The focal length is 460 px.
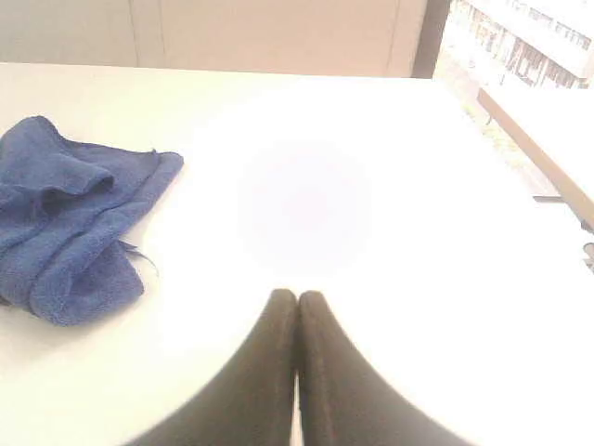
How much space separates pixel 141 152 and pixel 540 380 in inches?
16.07

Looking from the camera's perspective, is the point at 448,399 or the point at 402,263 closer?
the point at 448,399

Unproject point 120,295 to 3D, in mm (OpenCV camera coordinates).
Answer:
(-127, 66, 333)

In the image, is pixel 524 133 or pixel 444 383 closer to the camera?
pixel 444 383

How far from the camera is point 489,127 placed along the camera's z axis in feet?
2.285

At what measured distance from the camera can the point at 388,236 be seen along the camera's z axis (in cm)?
40.4

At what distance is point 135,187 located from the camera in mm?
437

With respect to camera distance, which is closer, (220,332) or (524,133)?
(220,332)

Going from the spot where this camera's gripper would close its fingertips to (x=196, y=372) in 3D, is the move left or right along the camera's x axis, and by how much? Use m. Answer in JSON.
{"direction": "left", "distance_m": 0.062}

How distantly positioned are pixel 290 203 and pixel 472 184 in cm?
19.5

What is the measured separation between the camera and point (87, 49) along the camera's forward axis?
86.2 cm

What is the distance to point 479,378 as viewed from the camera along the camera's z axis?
0.291 meters

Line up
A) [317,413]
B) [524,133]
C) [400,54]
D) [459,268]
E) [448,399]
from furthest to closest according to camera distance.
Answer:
[400,54]
[524,133]
[459,268]
[448,399]
[317,413]

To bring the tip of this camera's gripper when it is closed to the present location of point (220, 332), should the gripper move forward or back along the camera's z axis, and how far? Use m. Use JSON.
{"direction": "forward", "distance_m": 0.192}

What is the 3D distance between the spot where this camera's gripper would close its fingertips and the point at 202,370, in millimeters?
192

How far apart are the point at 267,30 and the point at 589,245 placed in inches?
26.31

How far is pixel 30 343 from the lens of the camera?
0.299 metres

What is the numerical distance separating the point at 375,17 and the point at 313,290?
731 mm

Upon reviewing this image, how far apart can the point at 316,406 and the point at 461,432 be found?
0.235m

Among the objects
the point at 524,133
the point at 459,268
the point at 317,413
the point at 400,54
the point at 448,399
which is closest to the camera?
the point at 317,413

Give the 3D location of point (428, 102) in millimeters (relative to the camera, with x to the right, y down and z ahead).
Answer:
(188, -143, 652)

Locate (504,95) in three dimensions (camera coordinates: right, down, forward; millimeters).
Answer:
(317, -164, 702)

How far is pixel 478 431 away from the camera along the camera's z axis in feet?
0.864

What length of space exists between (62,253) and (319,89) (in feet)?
1.460

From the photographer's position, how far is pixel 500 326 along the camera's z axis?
32.7 centimetres

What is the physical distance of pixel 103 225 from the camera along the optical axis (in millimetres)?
379

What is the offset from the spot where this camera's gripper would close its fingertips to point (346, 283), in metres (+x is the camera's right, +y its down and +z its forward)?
(0.040, 0.031, 0.235)
